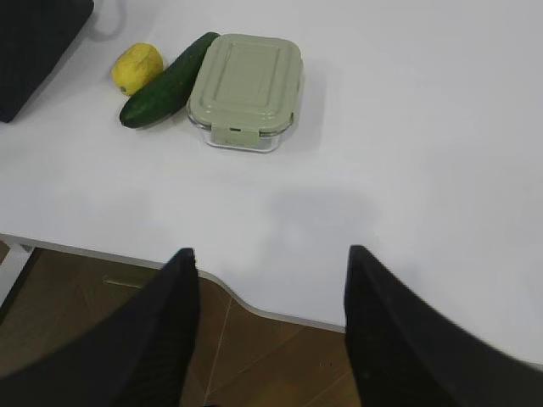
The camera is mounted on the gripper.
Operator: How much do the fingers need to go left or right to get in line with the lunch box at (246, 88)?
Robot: Just about 17 mm to the left.
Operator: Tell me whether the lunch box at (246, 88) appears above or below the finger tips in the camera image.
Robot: In the camera image, the lunch box at (246, 88) is above the finger tips.
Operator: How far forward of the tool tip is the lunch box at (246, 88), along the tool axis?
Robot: About 317 mm.
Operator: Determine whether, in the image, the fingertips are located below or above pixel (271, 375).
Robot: The fingertips appear above pixel (271, 375) in the image.
